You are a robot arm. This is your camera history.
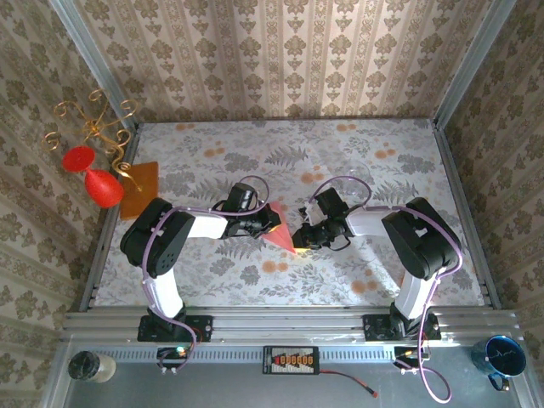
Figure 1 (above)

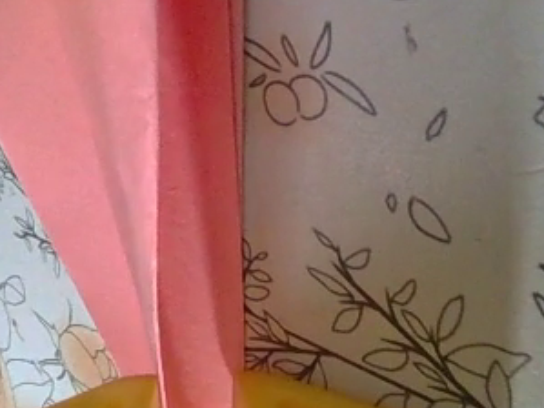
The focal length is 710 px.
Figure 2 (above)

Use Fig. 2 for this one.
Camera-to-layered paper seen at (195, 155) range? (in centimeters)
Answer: 8.6cm
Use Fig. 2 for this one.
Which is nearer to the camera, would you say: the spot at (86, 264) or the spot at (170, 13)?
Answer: the spot at (170, 13)
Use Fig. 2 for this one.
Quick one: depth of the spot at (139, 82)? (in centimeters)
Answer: 8.6cm
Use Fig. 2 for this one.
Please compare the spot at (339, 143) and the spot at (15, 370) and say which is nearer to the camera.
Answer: the spot at (339, 143)
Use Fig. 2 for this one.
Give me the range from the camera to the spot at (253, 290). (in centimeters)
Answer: 9.2cm
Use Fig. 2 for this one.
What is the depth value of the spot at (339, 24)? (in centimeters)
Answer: 7.2cm
